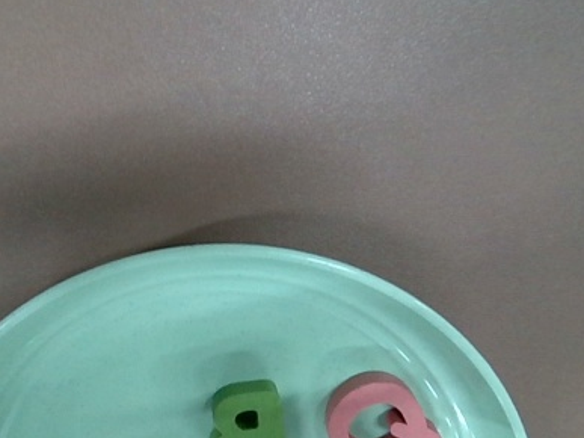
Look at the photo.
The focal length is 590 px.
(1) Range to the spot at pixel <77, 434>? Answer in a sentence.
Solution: It's about 18.5 cm away.
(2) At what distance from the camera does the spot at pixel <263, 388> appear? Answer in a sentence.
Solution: The depth is 18.4 cm.
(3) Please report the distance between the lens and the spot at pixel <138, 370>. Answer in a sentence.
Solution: It's 18.3 cm away.
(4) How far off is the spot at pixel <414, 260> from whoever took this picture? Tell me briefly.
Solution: About 19.2 cm from the camera.
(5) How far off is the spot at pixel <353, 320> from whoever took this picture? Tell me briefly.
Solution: About 18.7 cm from the camera.
